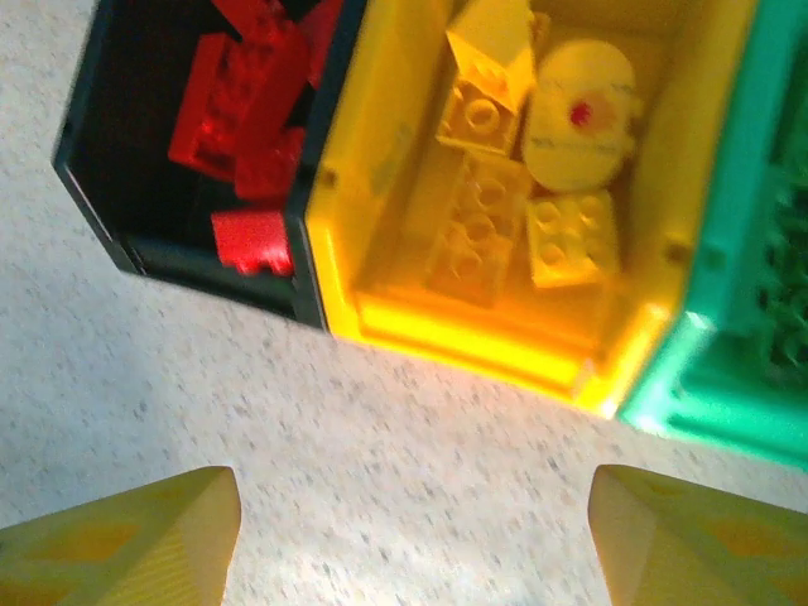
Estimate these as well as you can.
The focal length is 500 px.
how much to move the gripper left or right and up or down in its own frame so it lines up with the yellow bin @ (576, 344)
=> right 62mm; down 22mm
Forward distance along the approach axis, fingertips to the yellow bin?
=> around 93mm
